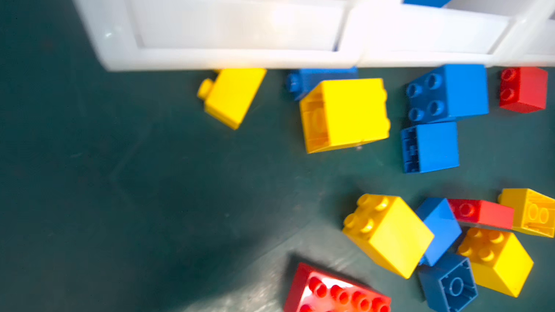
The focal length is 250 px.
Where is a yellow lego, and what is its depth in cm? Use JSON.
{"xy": [384, 227], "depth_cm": 14.4}
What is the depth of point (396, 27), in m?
0.127
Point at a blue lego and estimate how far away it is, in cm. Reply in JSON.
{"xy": [448, 95], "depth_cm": 15.8}
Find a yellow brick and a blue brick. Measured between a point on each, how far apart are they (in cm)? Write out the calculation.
Yellow brick: at (502, 263), depth ≈ 18.3 cm
Blue brick: at (448, 284), depth ≈ 17.9 cm
Difference across the image ≈ 4.4 cm
Depth difference = 18.3 - 17.9 = 0.4 cm
Total distance = √(difference across the image² + depth difference²) = √(4.4² + 0.4²) = 4.4 cm
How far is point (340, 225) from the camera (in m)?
0.169
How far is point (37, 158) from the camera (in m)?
0.113
